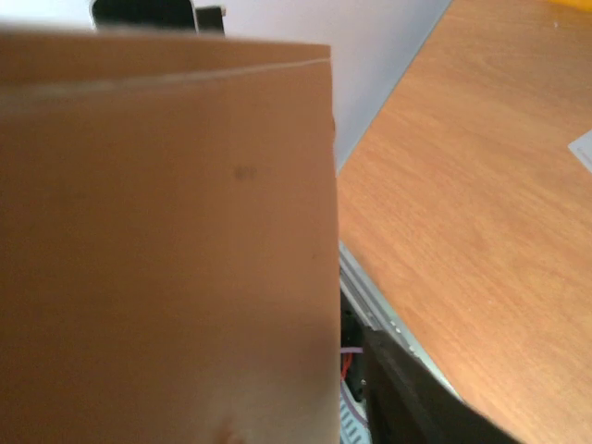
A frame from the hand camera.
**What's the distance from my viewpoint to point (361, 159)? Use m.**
Close to 0.642 m.

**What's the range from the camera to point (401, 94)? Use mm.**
Depth: 607 mm.

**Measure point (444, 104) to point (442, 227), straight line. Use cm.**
It's about 18.8 cm.

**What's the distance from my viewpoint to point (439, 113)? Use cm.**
It's about 53.0 cm away.

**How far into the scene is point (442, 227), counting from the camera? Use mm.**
Maybe 466 mm.

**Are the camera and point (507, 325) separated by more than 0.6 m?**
No.

